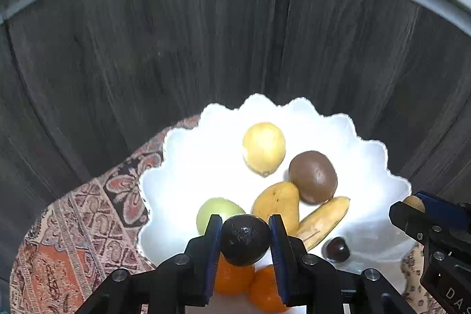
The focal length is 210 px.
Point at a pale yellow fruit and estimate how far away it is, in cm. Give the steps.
Position in the image: (263, 143)
Opposite edges: (250, 167), (277, 127)
Apparent size = sqrt((277 - 250)**2 + (167 - 127)**2) = 48 px
Real size ~ 5.8 cm
Distance = focal length * real size / apparent size = 210 * 5.8 / 48 = 25.4 cm
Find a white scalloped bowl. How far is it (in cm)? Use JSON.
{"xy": [203, 165], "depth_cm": 23.8}
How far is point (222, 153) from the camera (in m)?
0.253
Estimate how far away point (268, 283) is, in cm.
14.9
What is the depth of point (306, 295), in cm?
6.3
